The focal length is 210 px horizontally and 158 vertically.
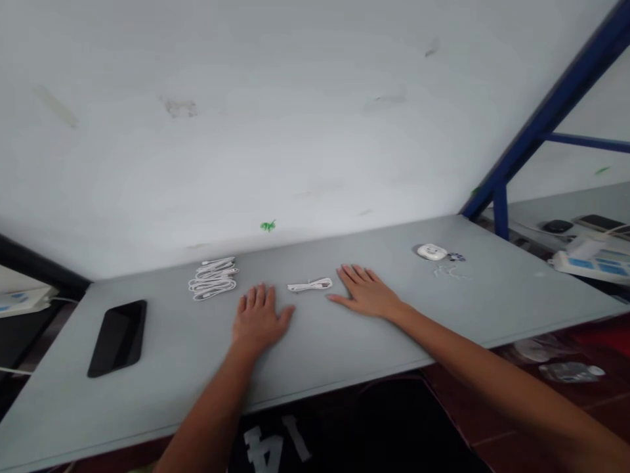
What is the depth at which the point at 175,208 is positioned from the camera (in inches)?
20.79

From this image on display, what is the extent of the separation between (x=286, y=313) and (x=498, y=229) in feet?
2.10

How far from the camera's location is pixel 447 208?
68.1 centimetres

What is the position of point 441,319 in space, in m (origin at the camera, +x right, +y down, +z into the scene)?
(0.251, 0.222, 0.456)

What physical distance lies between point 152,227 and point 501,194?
3.073 feet

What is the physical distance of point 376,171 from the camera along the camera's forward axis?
2.025 feet

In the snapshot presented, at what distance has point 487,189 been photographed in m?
0.62

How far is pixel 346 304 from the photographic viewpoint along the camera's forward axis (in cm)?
42.0

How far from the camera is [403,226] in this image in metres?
0.65

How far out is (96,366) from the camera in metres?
0.35

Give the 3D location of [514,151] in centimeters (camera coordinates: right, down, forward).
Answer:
(45.2, -25.8, 53.1)

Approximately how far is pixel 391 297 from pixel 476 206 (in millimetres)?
483

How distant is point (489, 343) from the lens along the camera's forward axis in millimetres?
459

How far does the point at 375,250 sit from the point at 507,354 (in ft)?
3.17

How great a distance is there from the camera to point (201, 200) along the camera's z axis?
538 millimetres

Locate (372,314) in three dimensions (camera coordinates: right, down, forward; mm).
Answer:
(102, 189, 399)

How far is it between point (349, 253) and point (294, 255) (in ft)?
0.49

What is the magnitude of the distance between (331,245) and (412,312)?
287 millimetres
